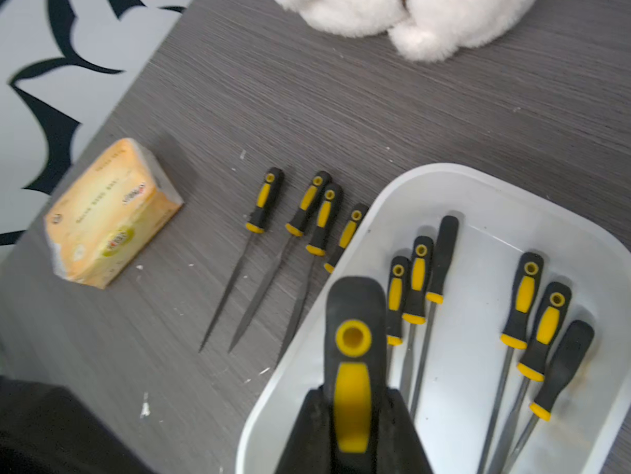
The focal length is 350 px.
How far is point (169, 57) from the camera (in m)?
0.49
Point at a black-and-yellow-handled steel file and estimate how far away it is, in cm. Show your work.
Location: (314, 193)
Opposite edges: (228, 350), (326, 172)
Size in the image = sqrt((326 - 228)**2 + (350 - 172)**2) = 203 px
Real size ~ 17.6 cm
Depth = focal length * real size / size in the image = 350 * 17.6 / 203 = 30.3 cm
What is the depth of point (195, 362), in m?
0.33
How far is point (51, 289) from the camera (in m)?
0.43
